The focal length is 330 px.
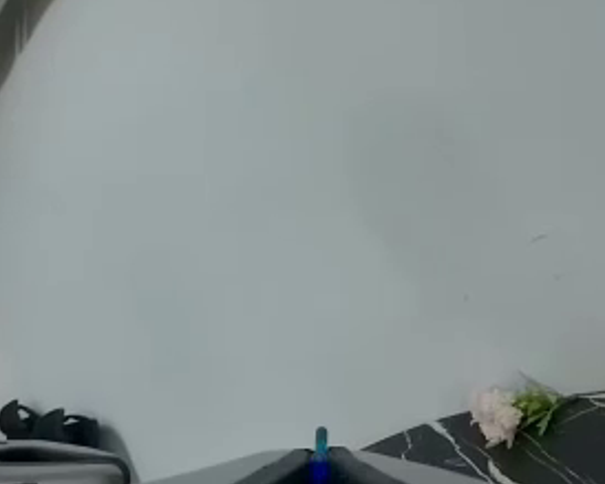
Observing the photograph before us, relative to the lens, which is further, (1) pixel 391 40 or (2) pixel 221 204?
(2) pixel 221 204

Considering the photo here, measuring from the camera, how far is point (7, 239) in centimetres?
138.5

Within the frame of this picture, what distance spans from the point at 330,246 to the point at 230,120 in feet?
1.291

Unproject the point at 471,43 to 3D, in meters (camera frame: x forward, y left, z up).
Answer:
(0.562, -0.318, 0.392)

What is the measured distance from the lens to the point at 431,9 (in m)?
0.589

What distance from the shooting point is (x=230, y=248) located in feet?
2.632

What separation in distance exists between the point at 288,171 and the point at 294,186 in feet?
0.126

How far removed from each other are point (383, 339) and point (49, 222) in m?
1.329

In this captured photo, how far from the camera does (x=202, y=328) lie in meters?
0.852

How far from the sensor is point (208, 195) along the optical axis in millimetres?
824

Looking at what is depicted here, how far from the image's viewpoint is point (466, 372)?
0.587 meters

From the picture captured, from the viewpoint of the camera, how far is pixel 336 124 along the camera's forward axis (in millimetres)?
684

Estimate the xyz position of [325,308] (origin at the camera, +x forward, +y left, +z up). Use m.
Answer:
(0.708, -0.050, -0.143)

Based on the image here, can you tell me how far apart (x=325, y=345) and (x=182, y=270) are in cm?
43.8

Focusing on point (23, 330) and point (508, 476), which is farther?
point (23, 330)

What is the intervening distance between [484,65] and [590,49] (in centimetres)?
21.2

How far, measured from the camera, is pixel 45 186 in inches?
46.87

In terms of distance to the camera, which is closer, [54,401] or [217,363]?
[217,363]

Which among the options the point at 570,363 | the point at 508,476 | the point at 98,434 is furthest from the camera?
the point at 98,434

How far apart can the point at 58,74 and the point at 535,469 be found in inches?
72.90

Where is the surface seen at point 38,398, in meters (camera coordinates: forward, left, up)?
(1.349, 1.378, -0.764)

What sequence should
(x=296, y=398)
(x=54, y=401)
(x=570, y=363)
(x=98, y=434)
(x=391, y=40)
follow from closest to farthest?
(x=570, y=363), (x=391, y=40), (x=296, y=398), (x=98, y=434), (x=54, y=401)

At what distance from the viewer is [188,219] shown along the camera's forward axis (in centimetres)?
85.5
